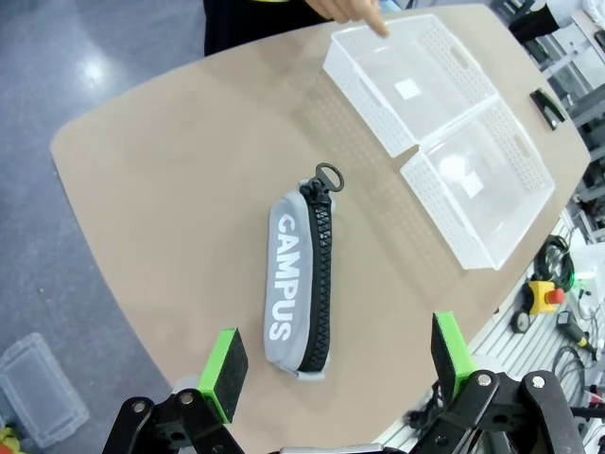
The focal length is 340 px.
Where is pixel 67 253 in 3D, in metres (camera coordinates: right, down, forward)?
(-0.929, 0.085, 1.121)

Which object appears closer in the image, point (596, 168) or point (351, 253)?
point (351, 253)

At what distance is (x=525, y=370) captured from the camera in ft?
2.224

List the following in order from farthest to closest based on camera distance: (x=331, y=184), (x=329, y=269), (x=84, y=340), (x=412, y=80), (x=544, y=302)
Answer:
(x=84, y=340)
(x=544, y=302)
(x=412, y=80)
(x=331, y=184)
(x=329, y=269)

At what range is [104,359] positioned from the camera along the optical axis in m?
1.072

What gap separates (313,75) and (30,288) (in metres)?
1.298

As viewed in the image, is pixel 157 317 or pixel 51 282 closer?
pixel 157 317

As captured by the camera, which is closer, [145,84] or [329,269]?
[329,269]

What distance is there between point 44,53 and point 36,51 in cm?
7.4

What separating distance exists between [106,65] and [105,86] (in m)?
0.138

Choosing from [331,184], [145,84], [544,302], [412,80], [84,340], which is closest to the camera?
[331,184]

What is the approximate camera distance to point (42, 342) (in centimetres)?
99.5

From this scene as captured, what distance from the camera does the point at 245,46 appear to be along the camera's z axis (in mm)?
496

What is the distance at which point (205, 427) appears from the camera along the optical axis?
0.274ft

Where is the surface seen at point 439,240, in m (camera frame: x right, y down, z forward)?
(0.211, 0.013, 0.512)

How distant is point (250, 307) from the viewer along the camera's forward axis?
0.405m

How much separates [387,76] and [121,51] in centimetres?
149.4

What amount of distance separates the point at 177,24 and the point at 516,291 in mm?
1911

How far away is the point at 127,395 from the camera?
106.5cm

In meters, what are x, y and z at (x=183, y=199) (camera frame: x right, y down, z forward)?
(-0.152, -0.042, 0.411)

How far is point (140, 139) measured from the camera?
1.348 ft

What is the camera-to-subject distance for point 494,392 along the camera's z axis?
8.2 cm

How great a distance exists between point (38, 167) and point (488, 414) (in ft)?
5.396
